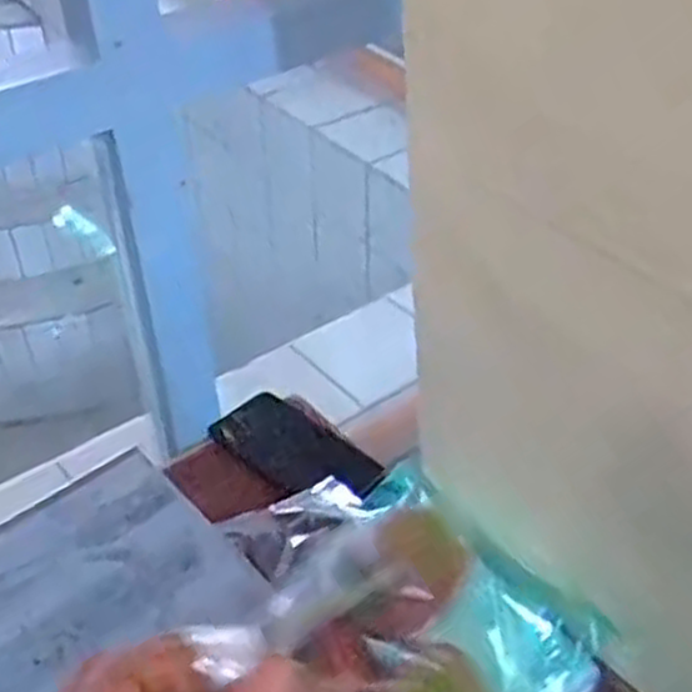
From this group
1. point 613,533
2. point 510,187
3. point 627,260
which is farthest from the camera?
point 613,533

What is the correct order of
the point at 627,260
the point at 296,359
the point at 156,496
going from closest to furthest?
the point at 627,260
the point at 156,496
the point at 296,359

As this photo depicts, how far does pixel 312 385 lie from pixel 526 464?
0.787m

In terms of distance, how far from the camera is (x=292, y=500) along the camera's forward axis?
806mm

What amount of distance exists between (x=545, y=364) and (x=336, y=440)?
0.336 meters

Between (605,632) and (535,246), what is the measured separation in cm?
30.1

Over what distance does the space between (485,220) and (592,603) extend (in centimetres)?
29.5

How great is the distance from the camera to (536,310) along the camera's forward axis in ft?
1.906

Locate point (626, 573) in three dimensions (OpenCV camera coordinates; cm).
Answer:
(18.9, 15.4, 62.2)

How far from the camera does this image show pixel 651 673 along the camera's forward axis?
65.1 cm

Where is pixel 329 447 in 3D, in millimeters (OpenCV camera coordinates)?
(-16, 97, 887)

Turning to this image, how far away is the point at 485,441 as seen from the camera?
2.263 feet

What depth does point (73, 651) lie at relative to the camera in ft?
1.973

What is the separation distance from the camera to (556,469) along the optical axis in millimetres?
632

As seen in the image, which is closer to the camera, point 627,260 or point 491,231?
point 627,260

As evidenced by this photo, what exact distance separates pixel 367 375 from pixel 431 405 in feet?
2.100

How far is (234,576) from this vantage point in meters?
0.634

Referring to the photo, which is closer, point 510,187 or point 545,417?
point 510,187

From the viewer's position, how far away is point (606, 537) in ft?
2.037

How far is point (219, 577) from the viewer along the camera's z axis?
63.5 centimetres

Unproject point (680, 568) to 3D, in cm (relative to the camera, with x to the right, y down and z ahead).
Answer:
(21.0, 14.0, 58.0)

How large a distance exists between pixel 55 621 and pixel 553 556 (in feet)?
1.156

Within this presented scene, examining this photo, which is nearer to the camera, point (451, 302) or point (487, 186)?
point (487, 186)
